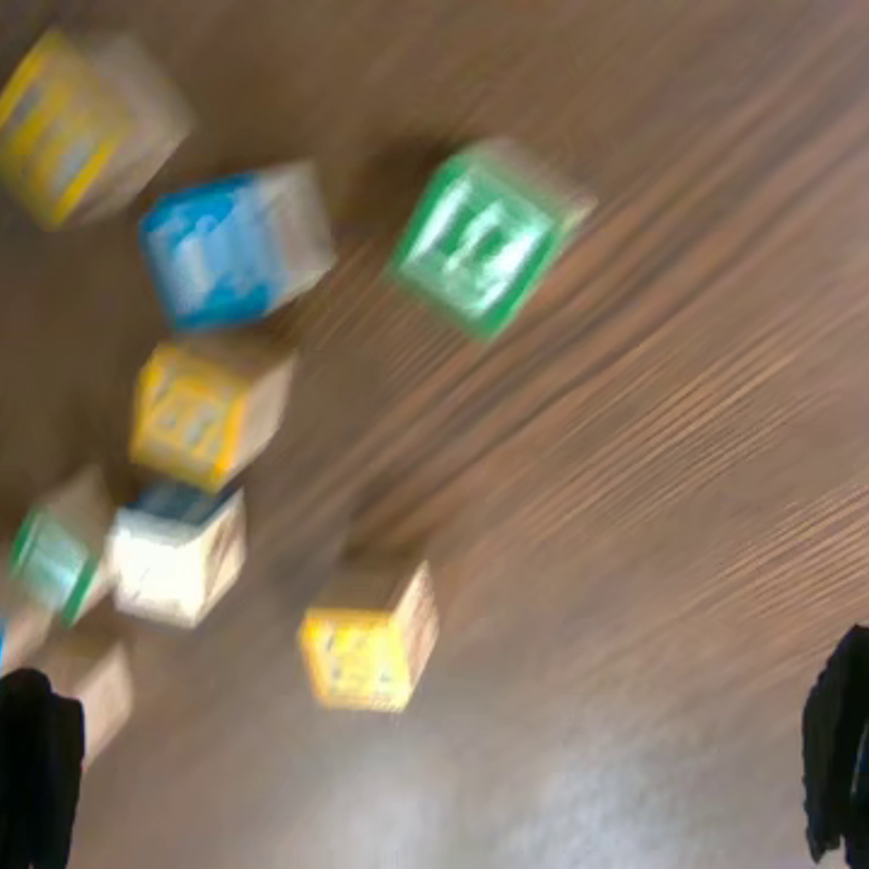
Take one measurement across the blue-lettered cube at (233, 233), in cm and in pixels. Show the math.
Real span ≈ 3.3 cm
Edge pixels: (219, 183), (258, 317)
Apparent span = sqrt((258 - 219)^2 + (317 - 183)^2) = 140 px
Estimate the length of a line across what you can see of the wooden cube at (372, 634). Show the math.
Real span ≈ 4.3 cm
Edge pixels: (300, 634), (435, 634)
Apparent span = 435 - 300 = 135 px
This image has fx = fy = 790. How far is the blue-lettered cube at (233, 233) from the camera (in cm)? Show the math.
Depth = focal length * real span / apparent span = 790 * 3.3 / 140 = 18.6 cm
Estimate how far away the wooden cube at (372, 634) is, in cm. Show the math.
Depth = focal length * real span / apparent span = 790 * 4.3 / 135 = 25.2 cm
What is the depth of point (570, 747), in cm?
26.3
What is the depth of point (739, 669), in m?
0.23
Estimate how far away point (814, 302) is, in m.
0.18
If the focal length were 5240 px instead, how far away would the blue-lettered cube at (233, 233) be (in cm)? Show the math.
Depth = focal length * real span / apparent span = 5240 * 3.3 / 140 = 123.5 cm
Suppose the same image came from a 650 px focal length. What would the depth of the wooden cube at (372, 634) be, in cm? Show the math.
Depth = focal length * real span / apparent span = 650 * 4.3 / 135 = 20.7 cm
